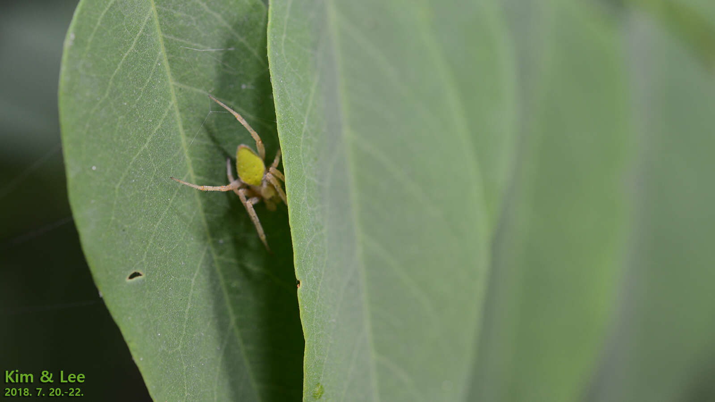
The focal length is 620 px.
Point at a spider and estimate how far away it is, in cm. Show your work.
Location: (252, 177)
Edges: (213, 96), (269, 248)
Size in pixels = sqrt((269 - 213)^2 + (248 - 96)^2) = 162 px
Real size: about 1.5 cm
Distance from the camera = focal length * real size / size in pixels = 620 * 1.5 / 162 = 5.7 cm
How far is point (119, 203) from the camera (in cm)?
4.4
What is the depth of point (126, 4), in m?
0.045
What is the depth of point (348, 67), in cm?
5.8
